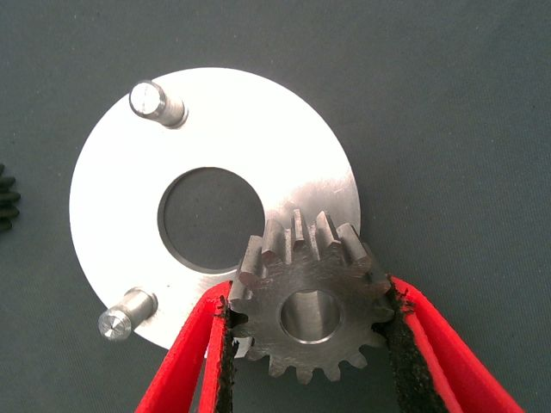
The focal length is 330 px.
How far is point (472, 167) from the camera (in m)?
0.149
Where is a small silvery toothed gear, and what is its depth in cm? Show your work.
Pixel: (306, 288)
Opposite edges: (237, 274), (383, 321)
Size in pixels = √((383 − 237)² + (321 − 274)²) = 153 px
Real size ≈ 3.8 cm
Distance = focal length × real size ÷ size in pixels = 330 × 3.8 ÷ 153 = 8.2 cm
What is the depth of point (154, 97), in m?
0.122
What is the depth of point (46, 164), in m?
0.158
